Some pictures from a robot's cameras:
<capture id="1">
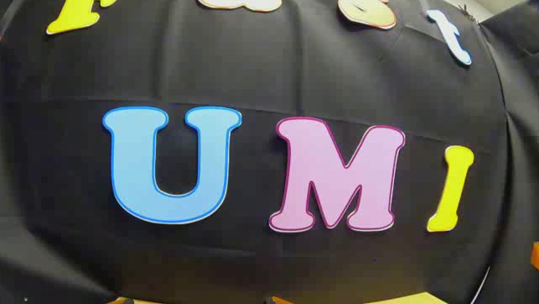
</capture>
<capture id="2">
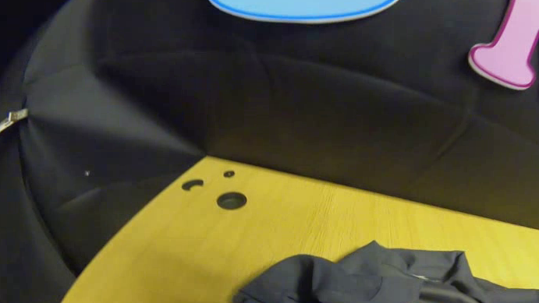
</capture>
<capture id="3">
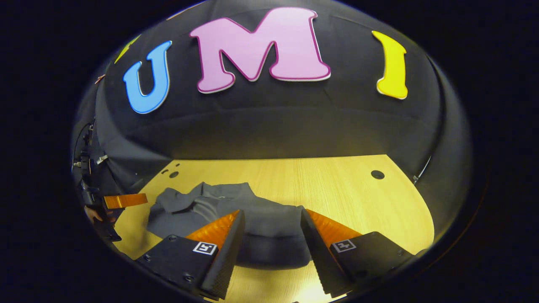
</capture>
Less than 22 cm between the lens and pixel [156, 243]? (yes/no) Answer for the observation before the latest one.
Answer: No.
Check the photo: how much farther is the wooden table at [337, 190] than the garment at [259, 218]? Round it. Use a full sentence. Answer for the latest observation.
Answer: The wooden table at [337, 190] sits deeper in the scene than the garment at [259, 218], by 7 cm.
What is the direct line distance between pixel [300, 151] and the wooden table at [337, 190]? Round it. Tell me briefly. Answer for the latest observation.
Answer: Straight-line distance, pixel [300, 151] to the wooden table at [337, 190]: 20 cm.
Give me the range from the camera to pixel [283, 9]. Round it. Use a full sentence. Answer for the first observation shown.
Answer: The z-distance from the camera to pixel [283, 9] is 66 cm.
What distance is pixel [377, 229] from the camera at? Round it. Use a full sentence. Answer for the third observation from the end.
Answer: The camera sees pixel [377, 229] at a depth of 69 cm.
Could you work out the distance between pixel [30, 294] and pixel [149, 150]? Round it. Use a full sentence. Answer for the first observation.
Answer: The real-world distance between pixel [30, 294] and pixel [149, 150] is approximately 66 cm.
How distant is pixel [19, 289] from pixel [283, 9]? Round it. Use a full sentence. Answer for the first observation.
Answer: As the crow flies, pixel [283, 9] to pixel [19, 289] is 121 cm.
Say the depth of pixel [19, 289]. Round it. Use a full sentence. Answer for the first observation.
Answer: The depth of pixel [19, 289] is 45 cm.
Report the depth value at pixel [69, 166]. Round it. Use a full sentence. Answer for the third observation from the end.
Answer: Looking through the camera, pixel [69, 166] is about 56 cm away.
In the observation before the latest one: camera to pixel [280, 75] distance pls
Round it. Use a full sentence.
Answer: The range from the camera to pixel [280, 75] is 37 cm.
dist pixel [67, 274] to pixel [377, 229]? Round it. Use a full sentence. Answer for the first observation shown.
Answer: The vector from pixel [67, 274] to pixel [377, 229] has a length of 93 cm.
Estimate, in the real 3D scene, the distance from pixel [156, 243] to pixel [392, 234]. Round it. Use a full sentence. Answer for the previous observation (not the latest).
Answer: The distance separating pixel [156, 243] and pixel [392, 234] is roughly 37 cm.
